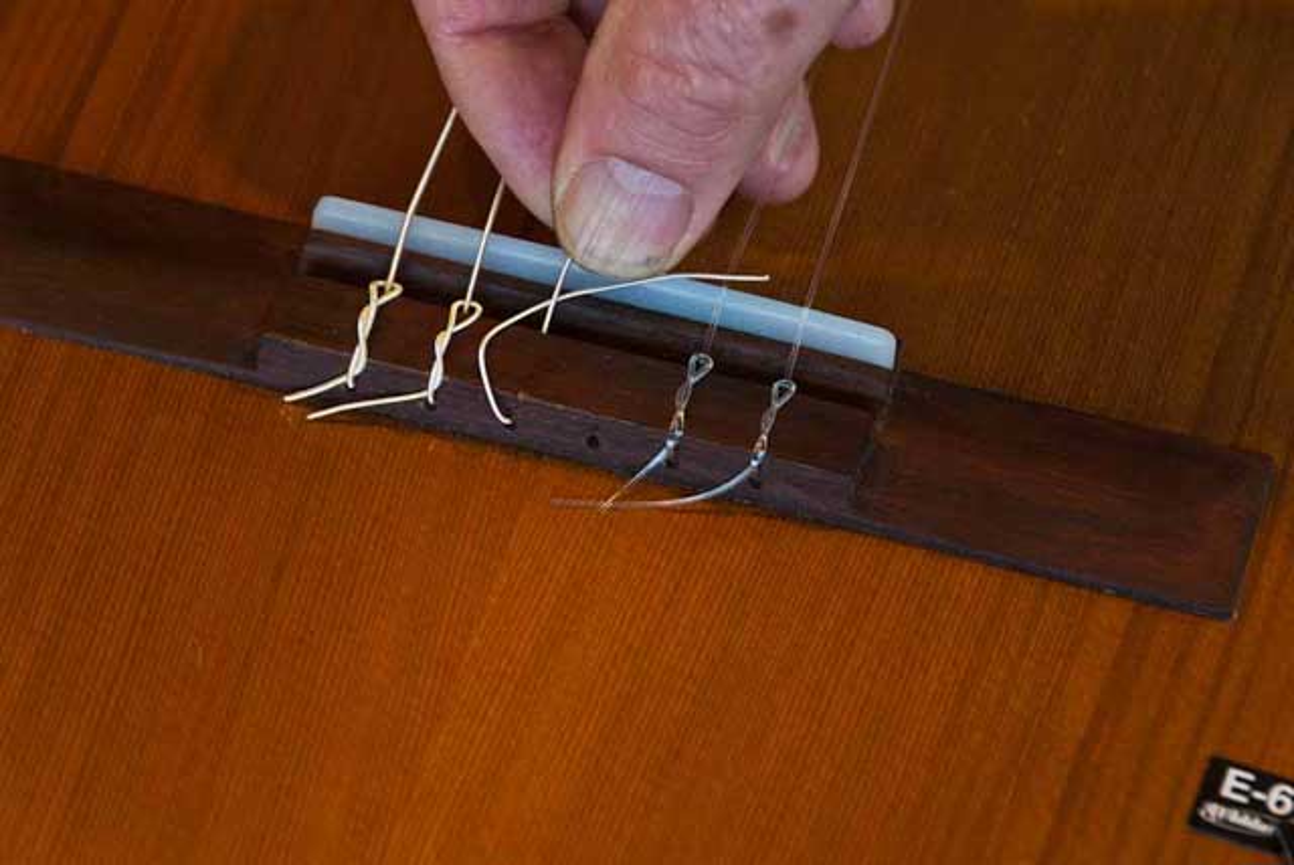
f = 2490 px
Between the guitar string seen at (x=692, y=366) and the looped string seen at (x=389, y=283), the distance is four centimetres.
The depth of the looped string seen at (x=389, y=283) is thirty-three centimetres.
